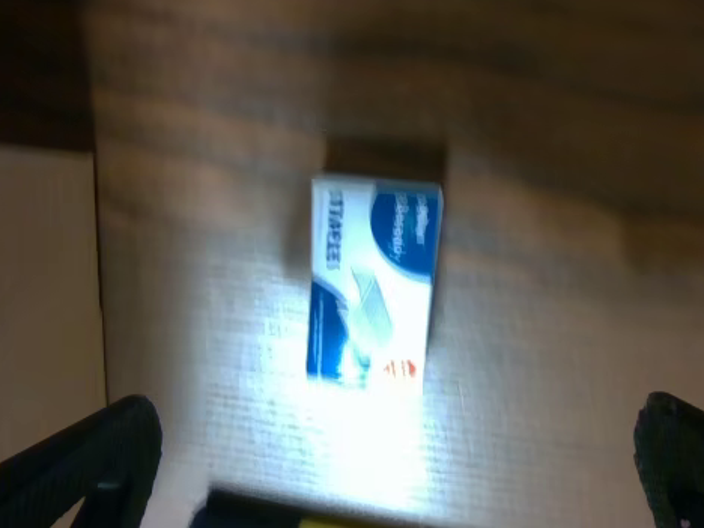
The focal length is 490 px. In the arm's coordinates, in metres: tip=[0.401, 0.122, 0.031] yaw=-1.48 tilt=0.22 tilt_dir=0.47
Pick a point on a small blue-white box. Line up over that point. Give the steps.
Small blue-white box: pixel (376, 217)
Where the gripper would land: (404, 367)
Error right in the picture ≈ -0.007 m
Error up in the picture ≈ 0.039 m
Picture right, in the arm's axes = (cos(yaw), sin(yaw)) = (cos(-1.48), sin(-1.48)) = (0.091, -0.996)
Picture up, in the arm's axes = (-sin(yaw), cos(yaw)) = (0.996, 0.091)
Move = error right × picture right + error up × picture up = -0.007 × (0.091, -0.996) + 0.039 × (0.996, 0.091) = (0.038, 0.011) m
Target = tip + move = (0.401, 0.122) + (0.038, 0.011) = (0.439, 0.133) m
Length of the move = √(0.038² + 0.011²) = 0.040 m
Lined up to begin with (within 0.02 m)? 0.040 ≥ 0.02, so no
